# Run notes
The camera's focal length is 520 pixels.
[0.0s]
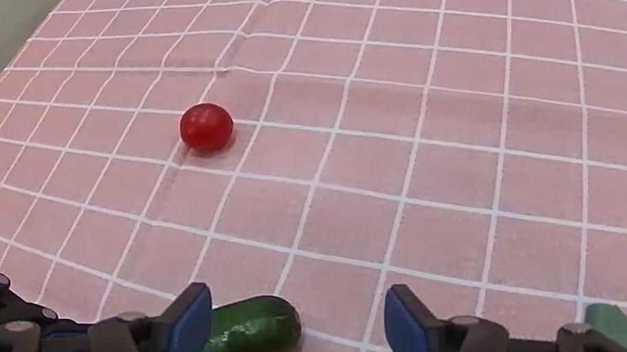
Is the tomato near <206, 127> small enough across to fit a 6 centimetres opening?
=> Yes.
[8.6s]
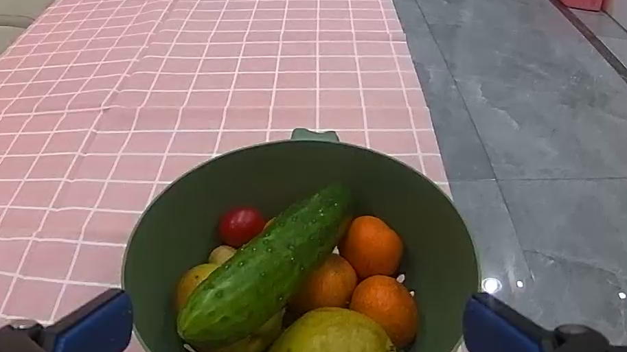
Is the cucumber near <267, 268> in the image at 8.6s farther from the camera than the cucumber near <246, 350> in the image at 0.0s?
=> Yes.
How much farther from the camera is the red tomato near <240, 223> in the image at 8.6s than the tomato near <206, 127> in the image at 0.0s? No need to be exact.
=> 5 centimetres.
